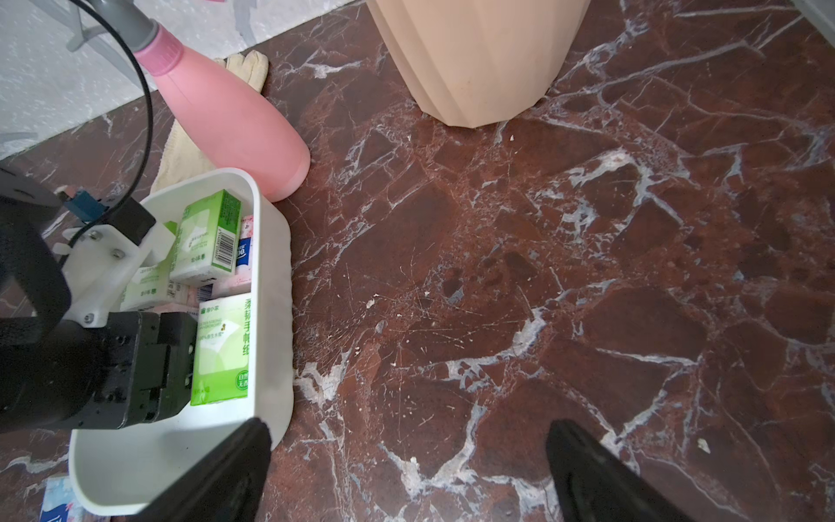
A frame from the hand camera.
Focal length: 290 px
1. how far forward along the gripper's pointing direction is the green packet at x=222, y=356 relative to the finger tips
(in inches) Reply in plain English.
To be level with the green packet at x=222, y=356, the gripper must still advance 4.1 in.
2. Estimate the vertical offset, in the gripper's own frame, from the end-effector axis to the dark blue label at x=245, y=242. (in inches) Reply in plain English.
For the arm to point straight at the dark blue label at x=245, y=242, its up/down shift in the end effector's frame is 0.8 in down.
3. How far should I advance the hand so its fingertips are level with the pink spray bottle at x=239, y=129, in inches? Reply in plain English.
The approach-axis offset between the TCP and the pink spray bottle at x=239, y=129 is 8.6 in.
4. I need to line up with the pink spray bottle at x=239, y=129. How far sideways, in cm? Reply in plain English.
Measured left/right from the fingertips, the pink spray bottle at x=239, y=129 sits 15.2 cm to the left.
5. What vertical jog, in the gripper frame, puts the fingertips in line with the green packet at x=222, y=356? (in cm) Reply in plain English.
The gripper's vertical error to the green packet at x=222, y=356, expressed in its own frame, is 6.8 cm down.
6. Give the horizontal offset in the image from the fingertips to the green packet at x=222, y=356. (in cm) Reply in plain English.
Relative to the jaws, the side-to-side position of the green packet at x=222, y=356 is 14.0 cm to the left.
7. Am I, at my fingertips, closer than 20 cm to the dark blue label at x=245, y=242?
nope
